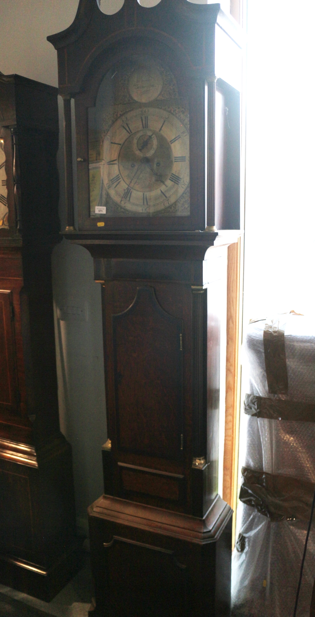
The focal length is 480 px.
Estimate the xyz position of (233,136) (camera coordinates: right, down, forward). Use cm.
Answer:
(23, -52, 145)

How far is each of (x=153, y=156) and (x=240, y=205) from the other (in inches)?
13.8

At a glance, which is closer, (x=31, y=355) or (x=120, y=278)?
(x=120, y=278)

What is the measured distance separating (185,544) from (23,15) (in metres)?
2.05

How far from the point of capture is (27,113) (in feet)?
5.56

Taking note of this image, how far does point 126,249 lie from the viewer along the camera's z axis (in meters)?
1.42

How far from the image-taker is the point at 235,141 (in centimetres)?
145

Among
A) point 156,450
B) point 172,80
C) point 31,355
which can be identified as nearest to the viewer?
point 172,80

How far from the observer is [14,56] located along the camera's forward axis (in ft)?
6.47

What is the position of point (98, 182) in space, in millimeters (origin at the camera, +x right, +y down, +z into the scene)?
(-175, -376, 1419)

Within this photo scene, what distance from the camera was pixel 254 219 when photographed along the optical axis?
68.7 inches

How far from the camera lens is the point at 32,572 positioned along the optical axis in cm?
191

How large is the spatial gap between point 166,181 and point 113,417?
2.53 ft

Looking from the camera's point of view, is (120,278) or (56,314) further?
(56,314)

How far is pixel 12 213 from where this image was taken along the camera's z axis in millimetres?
1725

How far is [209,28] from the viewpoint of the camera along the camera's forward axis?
121cm

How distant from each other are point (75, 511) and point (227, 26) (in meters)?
1.98

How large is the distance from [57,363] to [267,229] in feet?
3.48

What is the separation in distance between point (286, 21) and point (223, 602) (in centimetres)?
192

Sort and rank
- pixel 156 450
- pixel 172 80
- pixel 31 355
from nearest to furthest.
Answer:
pixel 172 80 < pixel 156 450 < pixel 31 355

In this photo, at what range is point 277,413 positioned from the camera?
1504 millimetres

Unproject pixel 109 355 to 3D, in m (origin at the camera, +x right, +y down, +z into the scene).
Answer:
(-0.16, 0.15, 1.53)
